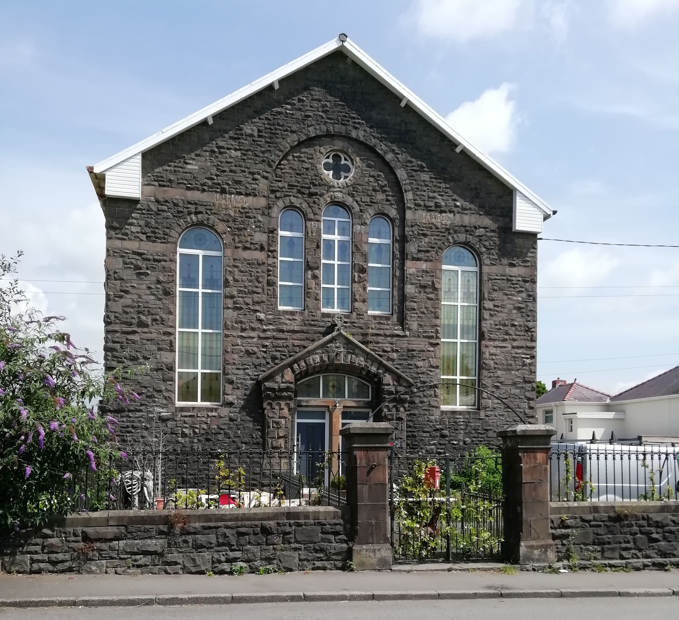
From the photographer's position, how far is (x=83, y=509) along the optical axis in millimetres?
11359

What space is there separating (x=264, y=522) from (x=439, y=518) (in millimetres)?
2736

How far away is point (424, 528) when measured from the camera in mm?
12430

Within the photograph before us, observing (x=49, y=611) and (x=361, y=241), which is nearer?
(x=49, y=611)

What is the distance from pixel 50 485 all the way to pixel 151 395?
28.2 feet

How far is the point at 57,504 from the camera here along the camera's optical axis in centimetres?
1133

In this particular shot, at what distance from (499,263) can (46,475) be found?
1454 cm

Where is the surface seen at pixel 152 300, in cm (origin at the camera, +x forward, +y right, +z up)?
(2000, -454, 24)

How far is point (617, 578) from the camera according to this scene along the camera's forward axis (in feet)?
39.5

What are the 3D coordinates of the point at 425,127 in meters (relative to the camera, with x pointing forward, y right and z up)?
(22.36, 2.34, 4.96)

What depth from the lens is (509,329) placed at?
22438 mm

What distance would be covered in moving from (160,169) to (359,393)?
759cm

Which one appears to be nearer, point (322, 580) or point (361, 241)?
point (322, 580)

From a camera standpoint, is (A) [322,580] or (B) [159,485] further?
(B) [159,485]

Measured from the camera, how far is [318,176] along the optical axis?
70.3ft

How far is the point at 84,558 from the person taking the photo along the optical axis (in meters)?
11.1

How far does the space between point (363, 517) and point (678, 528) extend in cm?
523

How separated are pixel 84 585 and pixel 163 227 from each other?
11.2 m

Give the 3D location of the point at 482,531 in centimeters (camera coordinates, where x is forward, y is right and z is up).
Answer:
(1281, 222, -344)

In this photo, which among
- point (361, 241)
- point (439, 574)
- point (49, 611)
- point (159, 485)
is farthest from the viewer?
point (361, 241)

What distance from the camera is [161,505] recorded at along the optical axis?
15305 mm

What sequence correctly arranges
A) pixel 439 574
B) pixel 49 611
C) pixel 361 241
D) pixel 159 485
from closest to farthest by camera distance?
1. pixel 49 611
2. pixel 439 574
3. pixel 159 485
4. pixel 361 241

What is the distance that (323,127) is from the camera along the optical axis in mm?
21469
